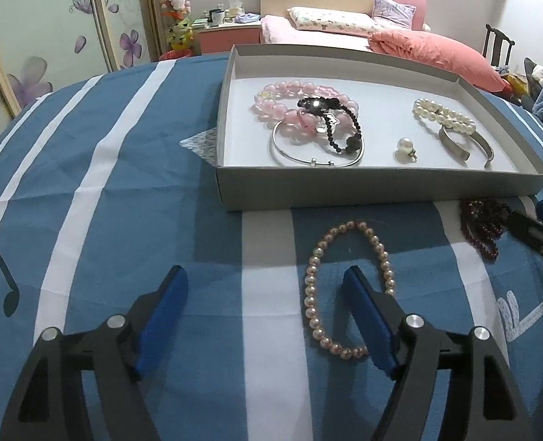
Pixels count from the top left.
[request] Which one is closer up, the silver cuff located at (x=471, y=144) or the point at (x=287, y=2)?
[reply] the silver cuff located at (x=471, y=144)
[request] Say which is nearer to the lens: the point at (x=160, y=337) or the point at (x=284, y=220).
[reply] the point at (x=160, y=337)
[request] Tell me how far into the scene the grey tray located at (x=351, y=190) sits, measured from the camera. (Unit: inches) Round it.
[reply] 5 in
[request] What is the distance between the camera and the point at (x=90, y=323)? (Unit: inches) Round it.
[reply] 4 in
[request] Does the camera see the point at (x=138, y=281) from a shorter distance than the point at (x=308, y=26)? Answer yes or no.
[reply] yes
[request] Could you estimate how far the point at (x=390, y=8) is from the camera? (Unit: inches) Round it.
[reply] 53 in
